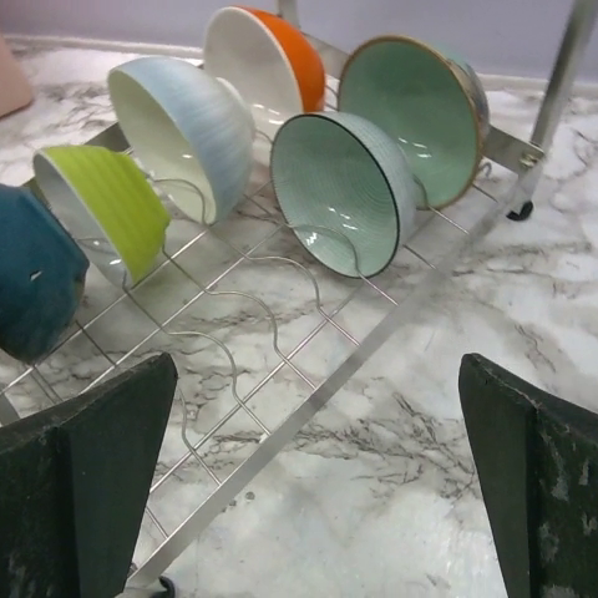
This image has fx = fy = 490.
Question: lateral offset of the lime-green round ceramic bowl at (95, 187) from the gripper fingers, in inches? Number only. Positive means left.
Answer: 5.4

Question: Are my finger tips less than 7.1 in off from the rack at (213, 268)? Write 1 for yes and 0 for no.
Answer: 0

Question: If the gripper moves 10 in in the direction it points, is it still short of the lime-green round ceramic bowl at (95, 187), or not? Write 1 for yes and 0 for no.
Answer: 0

